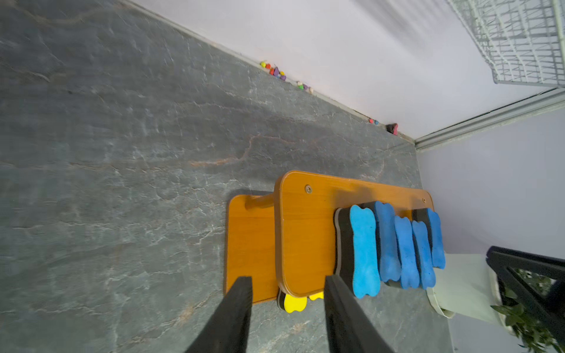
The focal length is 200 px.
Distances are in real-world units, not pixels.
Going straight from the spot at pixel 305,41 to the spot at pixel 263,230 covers 32.6 cm.
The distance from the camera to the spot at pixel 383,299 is 41.8 cm.
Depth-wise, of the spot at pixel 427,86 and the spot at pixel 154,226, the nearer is the spot at pixel 154,226.
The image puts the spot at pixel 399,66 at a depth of 42.1 cm.
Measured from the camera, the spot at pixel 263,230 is 29.3 cm away.
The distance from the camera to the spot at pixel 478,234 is 58.4 cm.
